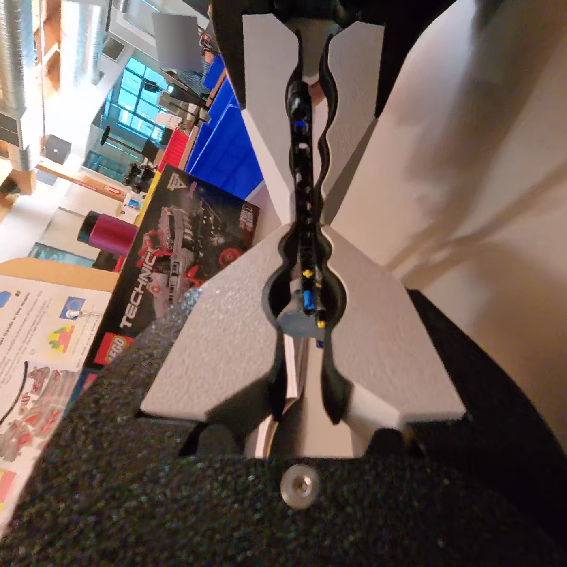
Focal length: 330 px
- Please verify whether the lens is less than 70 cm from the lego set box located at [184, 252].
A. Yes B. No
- A
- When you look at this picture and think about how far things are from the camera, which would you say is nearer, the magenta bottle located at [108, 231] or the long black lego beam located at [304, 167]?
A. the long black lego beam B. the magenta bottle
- A
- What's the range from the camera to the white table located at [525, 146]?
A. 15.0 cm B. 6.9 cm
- A
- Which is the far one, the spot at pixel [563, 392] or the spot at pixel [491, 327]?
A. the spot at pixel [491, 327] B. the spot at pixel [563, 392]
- A
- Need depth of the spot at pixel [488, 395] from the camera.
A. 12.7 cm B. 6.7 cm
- B
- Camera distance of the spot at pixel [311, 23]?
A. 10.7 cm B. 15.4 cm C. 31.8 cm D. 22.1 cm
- B
